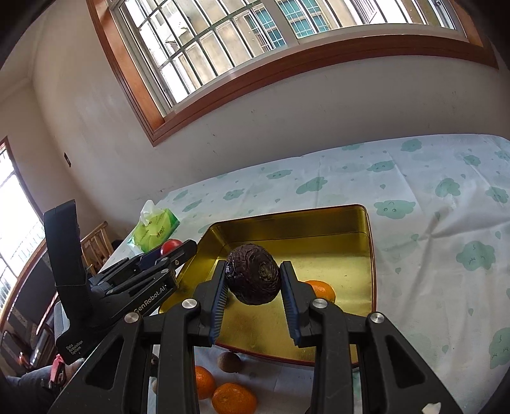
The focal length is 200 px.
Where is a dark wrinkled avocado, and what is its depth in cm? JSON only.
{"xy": [252, 278], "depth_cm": 10.1}
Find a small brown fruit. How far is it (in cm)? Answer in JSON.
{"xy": [229, 361], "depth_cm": 15.5}
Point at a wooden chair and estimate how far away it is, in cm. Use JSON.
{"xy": [96, 244], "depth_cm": 105.5}
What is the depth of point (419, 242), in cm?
17.1
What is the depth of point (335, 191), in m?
0.332
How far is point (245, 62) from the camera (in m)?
0.582
